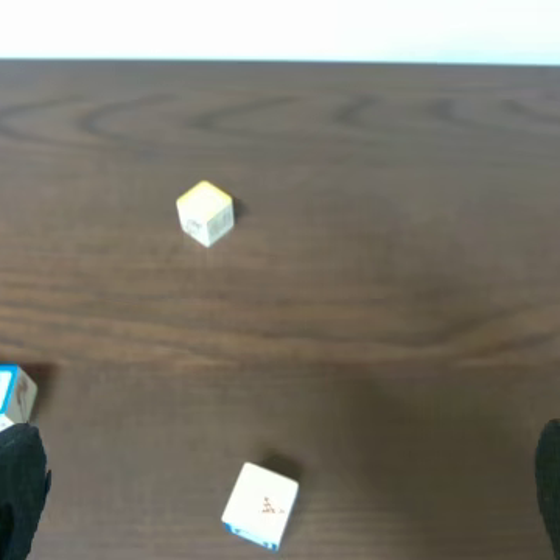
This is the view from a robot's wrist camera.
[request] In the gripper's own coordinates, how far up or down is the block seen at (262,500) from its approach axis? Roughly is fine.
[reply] You'd move 13 cm down.
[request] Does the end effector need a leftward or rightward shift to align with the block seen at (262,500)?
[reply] Left, judging by the image.
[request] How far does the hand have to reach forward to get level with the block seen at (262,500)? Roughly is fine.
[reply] 11 cm or so.
